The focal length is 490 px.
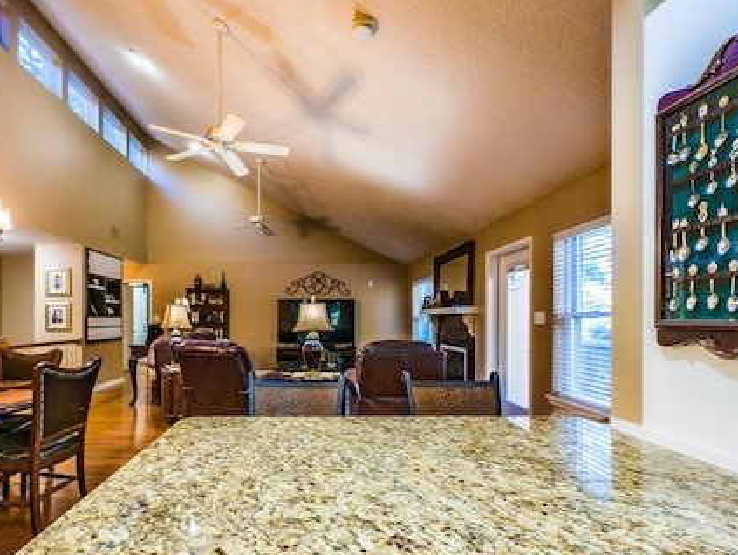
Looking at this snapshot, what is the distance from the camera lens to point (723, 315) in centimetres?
122

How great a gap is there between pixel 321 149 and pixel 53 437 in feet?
12.7

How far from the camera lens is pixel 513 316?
4.96 metres

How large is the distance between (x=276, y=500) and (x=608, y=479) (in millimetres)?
689

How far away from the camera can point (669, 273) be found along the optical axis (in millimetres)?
1385

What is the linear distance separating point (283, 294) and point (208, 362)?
558 cm

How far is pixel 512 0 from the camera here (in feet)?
8.06

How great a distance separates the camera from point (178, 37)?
14.7ft

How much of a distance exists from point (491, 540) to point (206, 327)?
8860 millimetres

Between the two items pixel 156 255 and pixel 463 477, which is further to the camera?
pixel 156 255

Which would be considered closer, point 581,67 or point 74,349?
point 581,67

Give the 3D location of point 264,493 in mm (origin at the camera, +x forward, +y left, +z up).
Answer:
(876, 202, -412)

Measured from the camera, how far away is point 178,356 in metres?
3.96

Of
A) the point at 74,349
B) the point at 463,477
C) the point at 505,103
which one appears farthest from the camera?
the point at 74,349

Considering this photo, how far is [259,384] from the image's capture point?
1897 millimetres

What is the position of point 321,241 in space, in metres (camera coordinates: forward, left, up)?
(9.59, 0.98, 0.66)

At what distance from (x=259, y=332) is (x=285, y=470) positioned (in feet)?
28.0

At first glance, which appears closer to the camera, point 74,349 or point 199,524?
point 199,524

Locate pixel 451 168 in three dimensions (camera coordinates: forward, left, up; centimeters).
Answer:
(427, -65, 89)

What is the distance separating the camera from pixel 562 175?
143 inches

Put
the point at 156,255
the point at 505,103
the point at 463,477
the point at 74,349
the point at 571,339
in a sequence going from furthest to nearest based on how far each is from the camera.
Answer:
the point at 156,255 > the point at 74,349 > the point at 571,339 > the point at 505,103 > the point at 463,477

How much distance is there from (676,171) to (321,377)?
3584 millimetres

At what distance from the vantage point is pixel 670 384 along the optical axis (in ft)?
4.57
